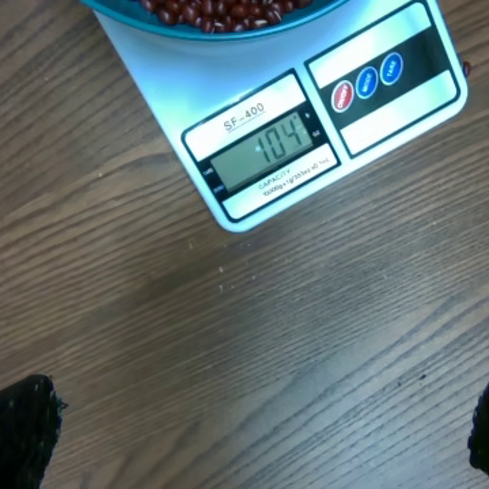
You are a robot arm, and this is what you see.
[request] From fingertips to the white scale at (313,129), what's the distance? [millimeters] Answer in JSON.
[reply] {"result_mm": 169}
